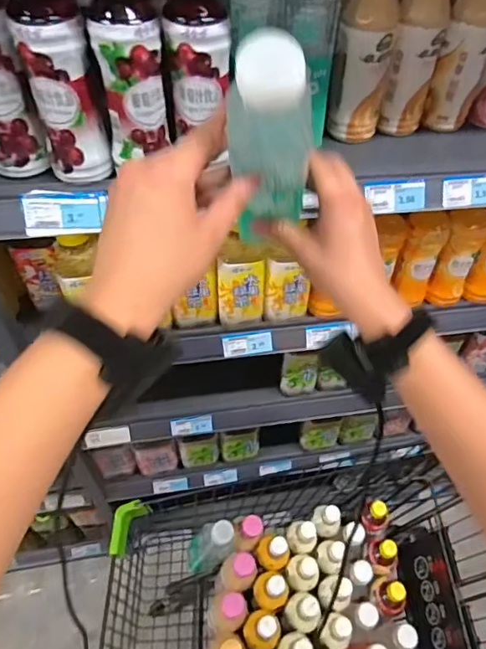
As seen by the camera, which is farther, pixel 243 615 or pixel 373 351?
pixel 243 615

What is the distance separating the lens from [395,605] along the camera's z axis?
961mm

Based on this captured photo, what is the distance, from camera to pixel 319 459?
49.03 inches

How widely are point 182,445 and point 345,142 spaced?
0.76m

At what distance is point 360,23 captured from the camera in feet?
1.73

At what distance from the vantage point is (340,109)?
60.1 centimetres

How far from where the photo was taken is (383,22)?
529mm

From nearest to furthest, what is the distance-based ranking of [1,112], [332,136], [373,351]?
[373,351] → [1,112] → [332,136]

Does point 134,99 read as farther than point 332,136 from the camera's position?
No

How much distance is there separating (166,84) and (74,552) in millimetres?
1378

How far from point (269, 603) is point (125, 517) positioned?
0.31 metres

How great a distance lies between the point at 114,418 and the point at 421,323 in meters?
0.73

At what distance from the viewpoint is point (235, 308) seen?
0.76m

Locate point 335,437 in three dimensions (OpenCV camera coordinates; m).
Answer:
(0.230, 0.275, 1.210)

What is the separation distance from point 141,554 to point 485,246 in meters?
0.91

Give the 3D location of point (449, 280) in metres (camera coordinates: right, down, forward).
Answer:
(0.343, -0.072, 0.790)

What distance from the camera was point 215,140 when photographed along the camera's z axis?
32.8 centimetres

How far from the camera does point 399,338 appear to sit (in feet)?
1.24

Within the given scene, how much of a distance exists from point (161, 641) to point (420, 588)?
20.81 inches

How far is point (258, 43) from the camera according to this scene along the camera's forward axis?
270mm

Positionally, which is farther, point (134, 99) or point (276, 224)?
point (134, 99)

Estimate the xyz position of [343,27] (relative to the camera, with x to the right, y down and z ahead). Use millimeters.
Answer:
(115, -337, 541)

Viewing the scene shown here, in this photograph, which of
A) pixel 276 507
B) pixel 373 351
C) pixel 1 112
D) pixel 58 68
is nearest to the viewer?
pixel 373 351
